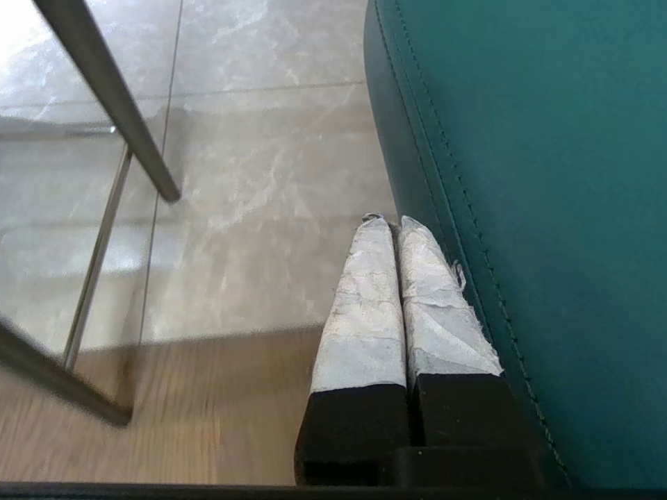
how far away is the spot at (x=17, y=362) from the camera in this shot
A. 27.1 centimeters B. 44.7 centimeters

B

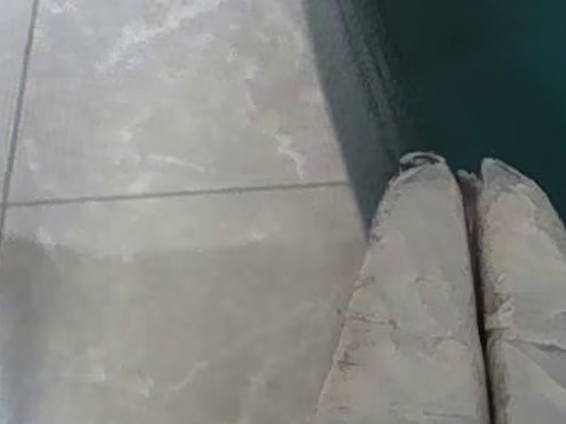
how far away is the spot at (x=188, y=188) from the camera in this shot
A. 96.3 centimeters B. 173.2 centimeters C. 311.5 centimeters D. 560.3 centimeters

A

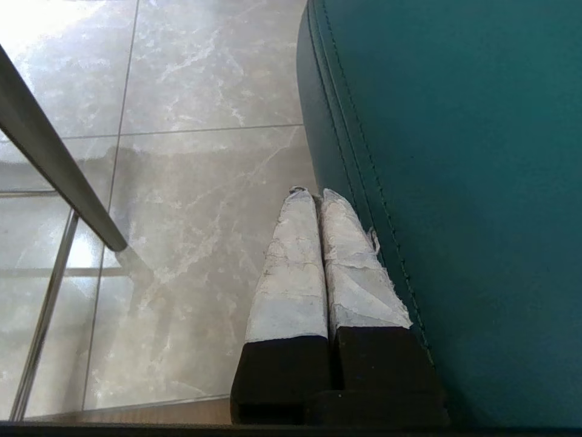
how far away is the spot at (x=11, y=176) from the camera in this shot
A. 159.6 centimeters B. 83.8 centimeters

B

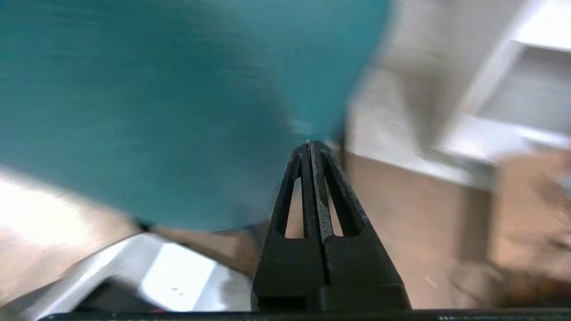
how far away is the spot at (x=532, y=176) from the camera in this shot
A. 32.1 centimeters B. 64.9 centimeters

B

